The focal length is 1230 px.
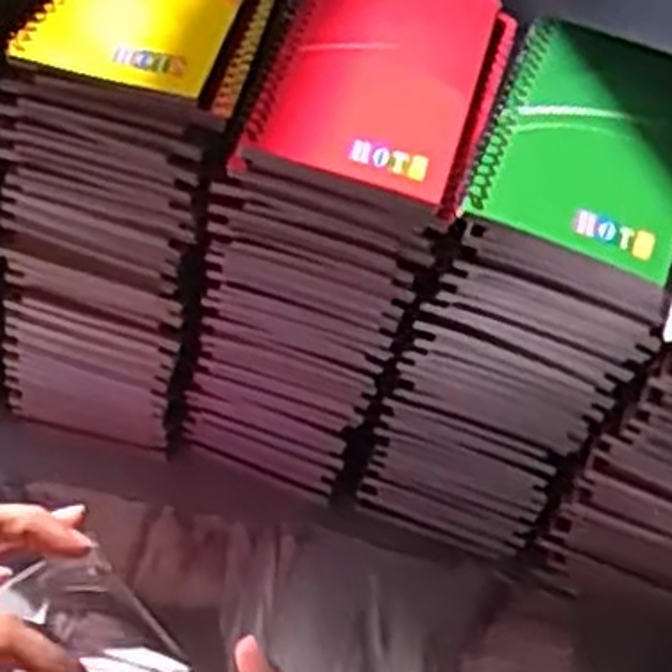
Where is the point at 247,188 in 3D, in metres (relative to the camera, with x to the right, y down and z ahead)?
(-0.035, -0.059, 0.493)

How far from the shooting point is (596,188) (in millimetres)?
488

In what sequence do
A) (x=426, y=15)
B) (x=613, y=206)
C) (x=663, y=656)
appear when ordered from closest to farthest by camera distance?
(x=613, y=206) → (x=426, y=15) → (x=663, y=656)

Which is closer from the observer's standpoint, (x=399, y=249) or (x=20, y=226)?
(x=399, y=249)

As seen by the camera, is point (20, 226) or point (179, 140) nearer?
point (179, 140)

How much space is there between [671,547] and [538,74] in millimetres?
233

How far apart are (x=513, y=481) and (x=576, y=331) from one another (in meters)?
0.121

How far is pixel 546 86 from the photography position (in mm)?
521

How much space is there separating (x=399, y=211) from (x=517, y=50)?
0.344ft

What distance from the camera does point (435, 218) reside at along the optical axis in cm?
48.2

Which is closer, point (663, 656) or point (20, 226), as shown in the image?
point (20, 226)

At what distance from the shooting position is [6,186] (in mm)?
535

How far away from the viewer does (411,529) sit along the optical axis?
0.650 meters

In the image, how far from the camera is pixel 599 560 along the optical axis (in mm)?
628

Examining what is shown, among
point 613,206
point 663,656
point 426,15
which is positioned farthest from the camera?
point 663,656

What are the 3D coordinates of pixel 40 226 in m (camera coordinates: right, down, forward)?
(-0.133, -0.049, 0.547)

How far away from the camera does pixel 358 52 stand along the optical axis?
1.716 feet

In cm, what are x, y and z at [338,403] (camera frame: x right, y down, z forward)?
(0.1, 3.3, 59.6)

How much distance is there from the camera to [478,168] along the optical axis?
1.602 ft

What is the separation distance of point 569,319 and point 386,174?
9.5cm

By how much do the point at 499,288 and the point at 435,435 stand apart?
0.116 metres

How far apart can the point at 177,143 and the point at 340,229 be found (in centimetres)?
7.4

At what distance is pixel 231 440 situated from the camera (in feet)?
2.123
